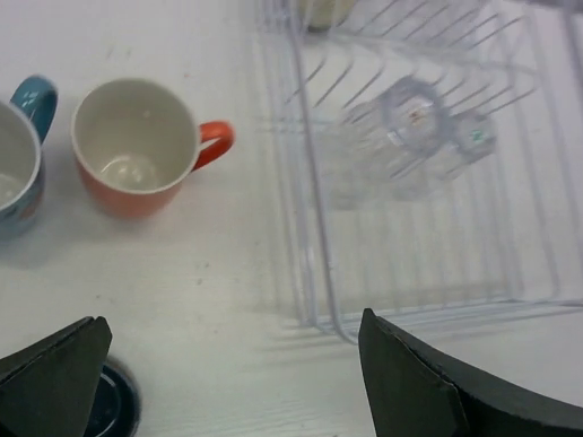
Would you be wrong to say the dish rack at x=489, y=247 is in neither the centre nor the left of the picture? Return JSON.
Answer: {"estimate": "no"}
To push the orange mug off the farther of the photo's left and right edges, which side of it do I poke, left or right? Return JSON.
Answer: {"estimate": "left"}
